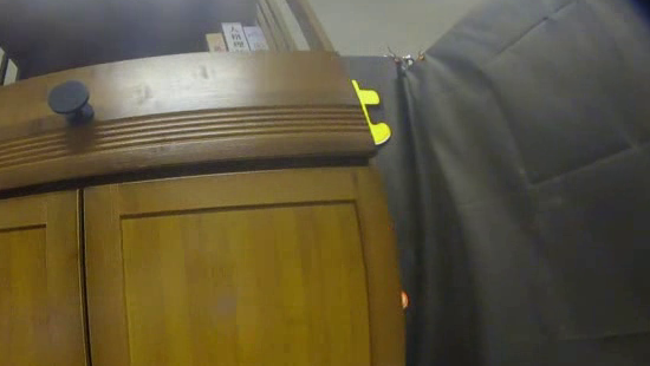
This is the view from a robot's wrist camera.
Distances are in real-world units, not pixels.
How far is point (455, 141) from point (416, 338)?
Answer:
Roughly 66.0 centimeters.
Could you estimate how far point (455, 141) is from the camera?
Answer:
Roughly 112.2 centimeters.
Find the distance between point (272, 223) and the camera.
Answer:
Roughly 32.2 centimeters.
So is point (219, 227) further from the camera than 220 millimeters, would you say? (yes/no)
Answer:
Yes.
